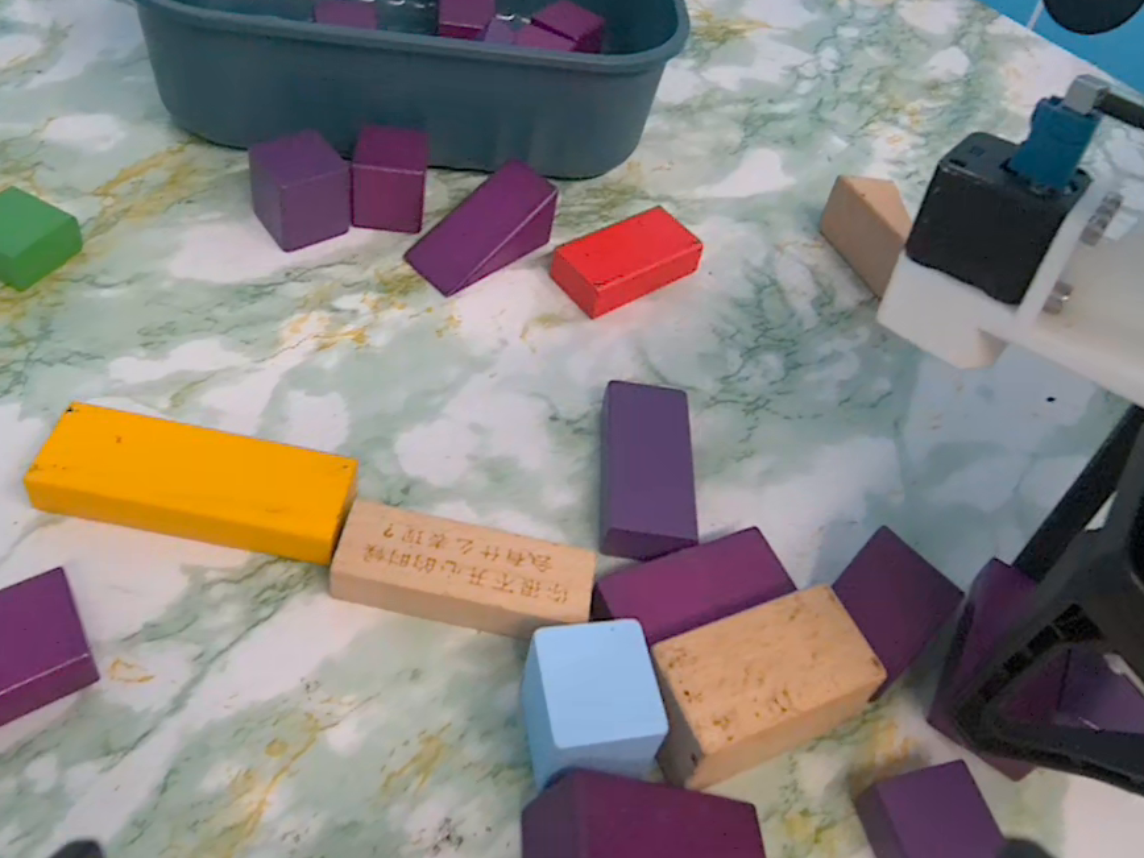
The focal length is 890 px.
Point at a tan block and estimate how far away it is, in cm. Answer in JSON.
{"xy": [772, 672], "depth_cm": 23.6}
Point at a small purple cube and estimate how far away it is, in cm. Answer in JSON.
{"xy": [931, 832], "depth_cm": 22.9}
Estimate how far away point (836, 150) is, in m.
0.48
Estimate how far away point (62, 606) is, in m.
0.23
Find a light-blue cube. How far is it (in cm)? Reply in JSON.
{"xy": [588, 672], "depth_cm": 22.7}
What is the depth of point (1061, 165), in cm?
20.2
